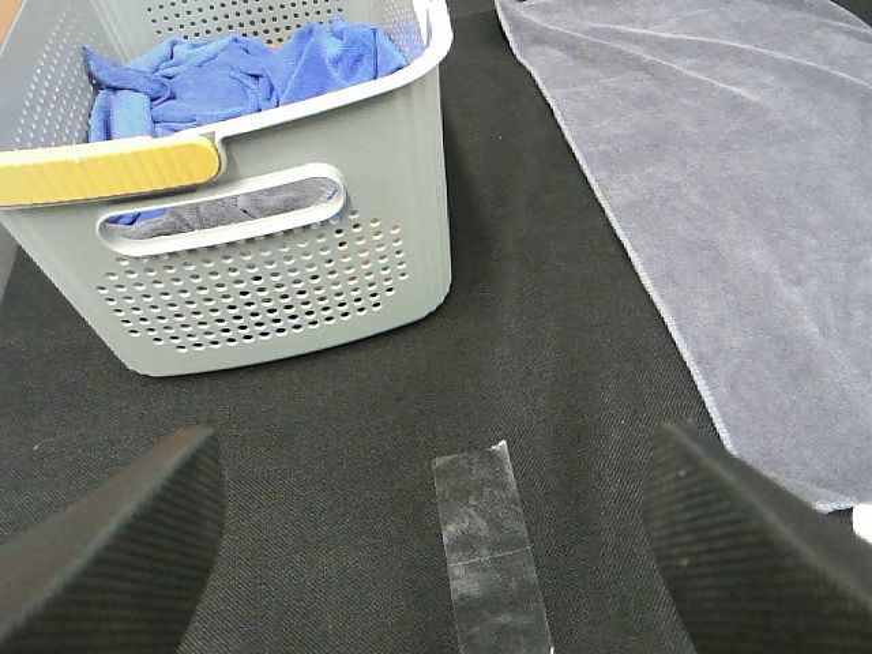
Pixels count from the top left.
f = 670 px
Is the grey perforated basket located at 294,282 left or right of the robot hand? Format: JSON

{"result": "left"}

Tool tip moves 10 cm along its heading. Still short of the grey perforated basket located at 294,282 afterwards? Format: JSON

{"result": true}

